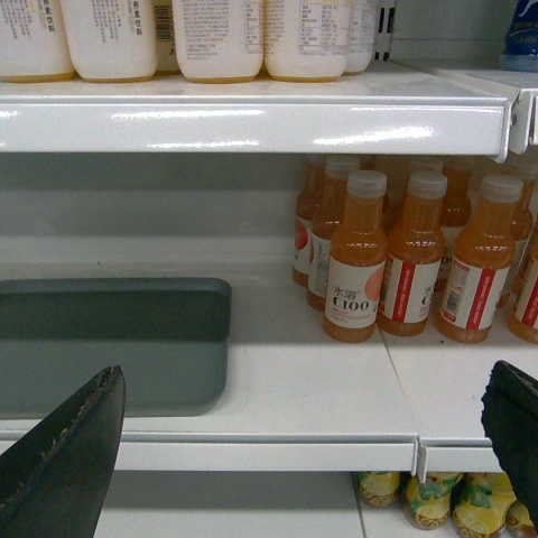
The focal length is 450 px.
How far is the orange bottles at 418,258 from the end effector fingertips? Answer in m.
0.433m.
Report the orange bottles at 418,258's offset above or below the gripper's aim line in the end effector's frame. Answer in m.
Down by 0.161m.
